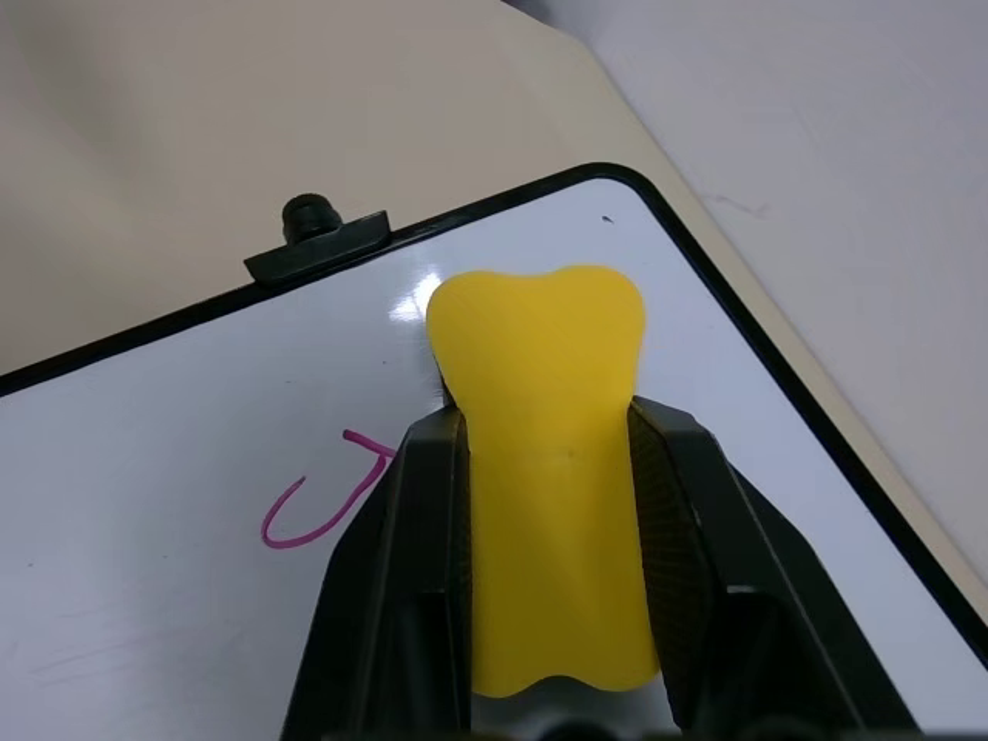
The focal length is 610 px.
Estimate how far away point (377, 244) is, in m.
0.128
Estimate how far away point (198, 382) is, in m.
0.114
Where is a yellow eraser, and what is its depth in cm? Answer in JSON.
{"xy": [536, 351], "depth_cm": 9.9}
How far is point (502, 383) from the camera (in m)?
0.097
